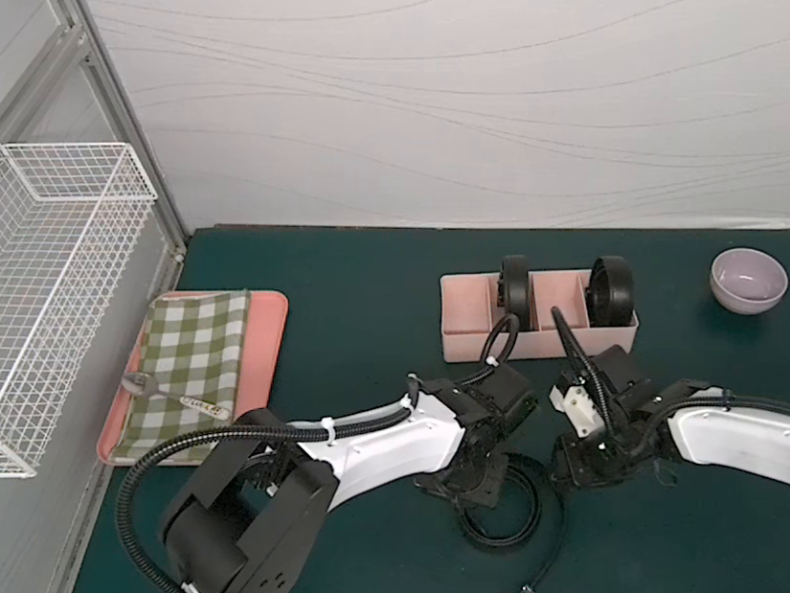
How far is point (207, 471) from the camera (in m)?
0.51
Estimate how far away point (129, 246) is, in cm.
76.1
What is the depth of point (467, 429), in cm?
65.5
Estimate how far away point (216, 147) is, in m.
1.12
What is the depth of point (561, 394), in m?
0.90
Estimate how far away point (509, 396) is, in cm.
74.8
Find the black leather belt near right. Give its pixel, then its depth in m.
(512, 291), 0.985 m
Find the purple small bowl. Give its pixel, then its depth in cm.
(743, 281), 113.8 cm
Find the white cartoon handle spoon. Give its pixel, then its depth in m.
(139, 383), 1.001 m
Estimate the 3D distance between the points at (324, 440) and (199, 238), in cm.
84.1
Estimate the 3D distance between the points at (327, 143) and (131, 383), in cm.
46.4
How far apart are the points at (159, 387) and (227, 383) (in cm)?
9.7
